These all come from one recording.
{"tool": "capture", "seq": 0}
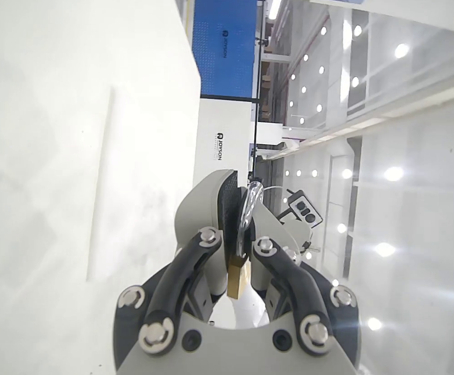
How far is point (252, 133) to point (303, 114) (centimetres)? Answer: 645 cm
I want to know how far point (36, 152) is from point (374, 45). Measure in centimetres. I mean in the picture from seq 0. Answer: 783 cm
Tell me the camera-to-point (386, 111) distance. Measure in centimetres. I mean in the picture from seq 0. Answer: 559 cm
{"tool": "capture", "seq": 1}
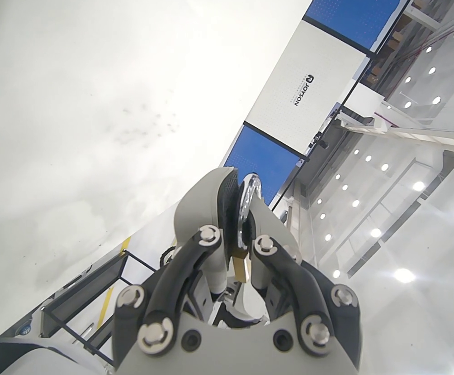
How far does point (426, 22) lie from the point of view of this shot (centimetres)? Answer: 771 cm
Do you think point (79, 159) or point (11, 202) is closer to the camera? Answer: point (11, 202)
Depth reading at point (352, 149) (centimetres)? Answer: 1020 cm
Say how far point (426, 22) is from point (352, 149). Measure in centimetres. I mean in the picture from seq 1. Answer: 594 cm
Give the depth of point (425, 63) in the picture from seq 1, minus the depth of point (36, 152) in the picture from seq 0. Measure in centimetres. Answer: 775 cm
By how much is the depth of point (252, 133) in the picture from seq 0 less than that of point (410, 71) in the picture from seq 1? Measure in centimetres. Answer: 515 cm
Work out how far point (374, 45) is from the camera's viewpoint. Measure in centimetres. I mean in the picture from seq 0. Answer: 550 cm
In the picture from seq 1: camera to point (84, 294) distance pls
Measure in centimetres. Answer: 180 cm
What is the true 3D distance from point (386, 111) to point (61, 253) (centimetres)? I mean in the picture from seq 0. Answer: 740 cm
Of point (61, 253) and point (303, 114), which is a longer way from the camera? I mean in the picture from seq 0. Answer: point (303, 114)
